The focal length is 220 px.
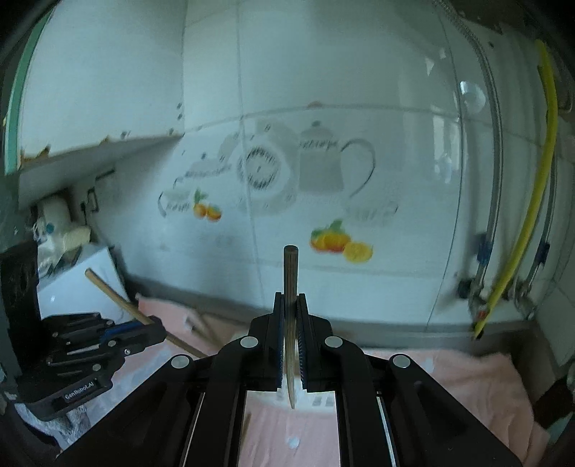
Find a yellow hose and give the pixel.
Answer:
(534,201)

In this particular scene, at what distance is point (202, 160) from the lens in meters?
0.351

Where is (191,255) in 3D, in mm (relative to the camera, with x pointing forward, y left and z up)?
(455, 210, -24)

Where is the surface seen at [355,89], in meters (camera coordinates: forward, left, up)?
(0.235, -0.093, 0.209)

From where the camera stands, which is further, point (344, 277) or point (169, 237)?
point (169, 237)

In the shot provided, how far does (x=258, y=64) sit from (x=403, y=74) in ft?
0.703

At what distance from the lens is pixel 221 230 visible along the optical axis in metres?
0.399

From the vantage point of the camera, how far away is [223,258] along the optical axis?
0.425 m

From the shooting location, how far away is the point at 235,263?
0.421 metres

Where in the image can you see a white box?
[79,276]

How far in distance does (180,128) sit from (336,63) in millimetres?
283

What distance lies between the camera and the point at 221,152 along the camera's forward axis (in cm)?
33.5

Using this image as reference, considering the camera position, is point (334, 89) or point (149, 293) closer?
point (334, 89)

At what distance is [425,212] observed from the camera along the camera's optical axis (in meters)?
0.272

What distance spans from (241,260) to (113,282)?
411mm

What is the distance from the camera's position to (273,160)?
12.41 inches

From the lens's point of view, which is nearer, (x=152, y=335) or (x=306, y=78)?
(x=152, y=335)

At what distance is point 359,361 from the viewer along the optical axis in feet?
0.223

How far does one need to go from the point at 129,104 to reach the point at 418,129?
16.25 inches
